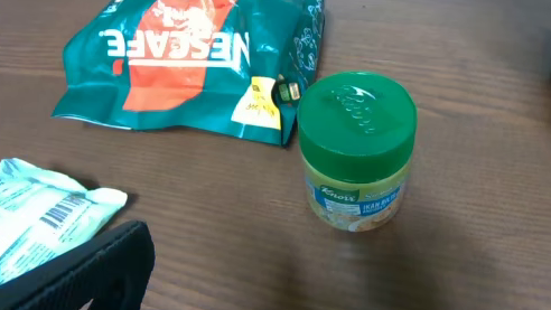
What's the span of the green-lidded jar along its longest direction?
9.9 cm

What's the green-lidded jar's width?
5.9 cm

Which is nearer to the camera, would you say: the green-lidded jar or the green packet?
The green-lidded jar

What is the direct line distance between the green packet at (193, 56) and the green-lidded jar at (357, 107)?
16.0 cm

